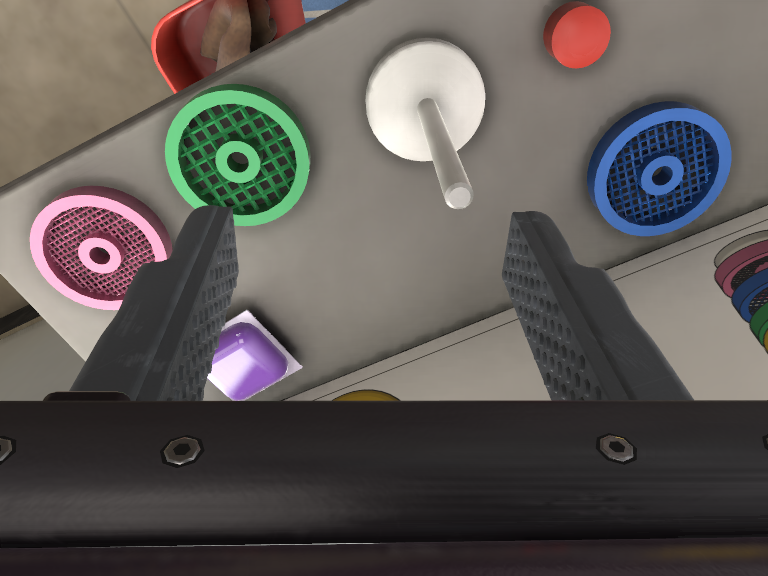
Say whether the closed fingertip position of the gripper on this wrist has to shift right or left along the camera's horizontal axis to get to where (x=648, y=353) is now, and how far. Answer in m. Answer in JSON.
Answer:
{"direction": "right", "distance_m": 0.050}

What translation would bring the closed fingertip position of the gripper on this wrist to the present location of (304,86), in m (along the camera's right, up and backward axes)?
(-0.029, 0.069, -0.083)

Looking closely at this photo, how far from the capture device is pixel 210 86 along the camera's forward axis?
0.24 meters

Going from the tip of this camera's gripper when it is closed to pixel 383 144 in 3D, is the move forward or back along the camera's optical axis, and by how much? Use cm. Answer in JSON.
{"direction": "forward", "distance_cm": 9.1}

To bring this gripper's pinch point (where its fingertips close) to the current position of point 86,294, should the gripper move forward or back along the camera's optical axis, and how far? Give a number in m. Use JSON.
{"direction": "forward", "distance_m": 0.120}

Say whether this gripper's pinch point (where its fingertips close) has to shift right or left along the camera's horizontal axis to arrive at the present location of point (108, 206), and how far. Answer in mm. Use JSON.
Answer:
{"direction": "left", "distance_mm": 113}

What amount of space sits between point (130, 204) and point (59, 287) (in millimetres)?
55

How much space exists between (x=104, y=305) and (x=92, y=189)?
0.183 ft

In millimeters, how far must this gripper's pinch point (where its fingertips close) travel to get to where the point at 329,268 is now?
131

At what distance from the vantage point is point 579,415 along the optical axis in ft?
0.25

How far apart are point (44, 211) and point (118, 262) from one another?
3.6cm

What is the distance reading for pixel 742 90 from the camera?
25.6cm

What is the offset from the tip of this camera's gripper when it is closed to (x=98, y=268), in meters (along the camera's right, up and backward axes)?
(-0.125, -0.003, -0.112)

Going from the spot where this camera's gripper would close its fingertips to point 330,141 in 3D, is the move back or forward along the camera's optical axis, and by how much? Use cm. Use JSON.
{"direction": "forward", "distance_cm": 9.6}

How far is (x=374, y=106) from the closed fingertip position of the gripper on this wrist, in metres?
0.10

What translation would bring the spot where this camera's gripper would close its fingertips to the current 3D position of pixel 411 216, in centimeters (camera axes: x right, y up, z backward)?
(1.5, 2.0, -11.6)

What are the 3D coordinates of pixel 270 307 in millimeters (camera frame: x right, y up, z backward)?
(-56, -10, -303)

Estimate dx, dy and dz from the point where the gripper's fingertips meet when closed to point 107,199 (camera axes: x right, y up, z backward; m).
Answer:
(-0.113, 0.025, -0.095)

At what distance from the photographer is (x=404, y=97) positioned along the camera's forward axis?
0.24 meters

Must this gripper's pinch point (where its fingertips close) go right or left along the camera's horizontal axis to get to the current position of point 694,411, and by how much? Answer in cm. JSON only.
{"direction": "right", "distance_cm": 4.3}
